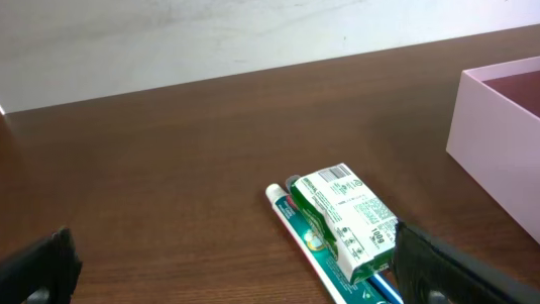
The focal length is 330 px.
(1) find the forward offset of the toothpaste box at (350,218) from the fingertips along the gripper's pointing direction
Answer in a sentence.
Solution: The gripper's remaining advance to be level with the toothpaste box at (350,218) is 11.8 centimeters.
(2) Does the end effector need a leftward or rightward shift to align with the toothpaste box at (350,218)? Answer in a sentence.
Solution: The toothpaste box at (350,218) is positioned to the gripper's right.
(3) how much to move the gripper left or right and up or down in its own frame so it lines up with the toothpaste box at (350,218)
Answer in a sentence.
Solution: Aligning the claw with the toothpaste box at (350,218) in the tool frame takes 8.4 centimeters to the right and 9.5 centimeters down.
